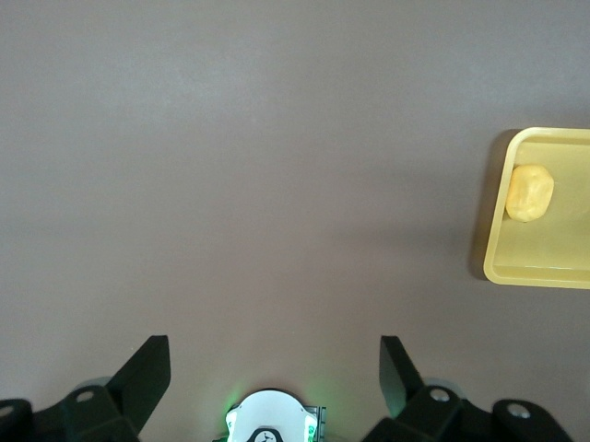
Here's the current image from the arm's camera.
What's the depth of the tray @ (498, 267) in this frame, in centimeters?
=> 61.1 centimeters.
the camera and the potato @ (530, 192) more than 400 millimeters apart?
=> Yes.
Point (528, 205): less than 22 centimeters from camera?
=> No.
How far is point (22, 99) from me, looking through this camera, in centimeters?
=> 58.4 centimeters.
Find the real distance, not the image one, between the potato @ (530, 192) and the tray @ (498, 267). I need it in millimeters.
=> 143 millimeters.
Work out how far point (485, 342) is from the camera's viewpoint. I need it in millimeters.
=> 655 millimeters.
